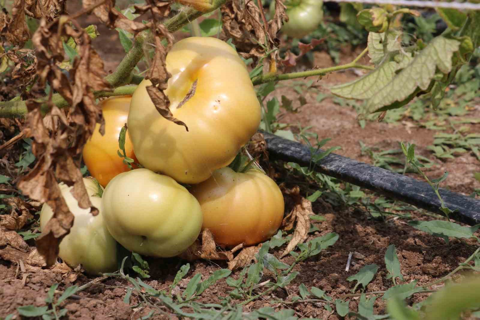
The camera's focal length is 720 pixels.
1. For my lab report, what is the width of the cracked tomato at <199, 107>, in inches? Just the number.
4.3
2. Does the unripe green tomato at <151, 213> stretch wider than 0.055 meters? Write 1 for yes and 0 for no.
1
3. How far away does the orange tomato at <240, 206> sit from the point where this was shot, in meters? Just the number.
0.590
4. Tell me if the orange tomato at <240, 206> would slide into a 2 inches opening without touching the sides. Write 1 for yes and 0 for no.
0
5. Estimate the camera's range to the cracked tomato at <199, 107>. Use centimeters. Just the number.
53.8
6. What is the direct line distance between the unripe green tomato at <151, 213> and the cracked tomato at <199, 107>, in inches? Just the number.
3.4
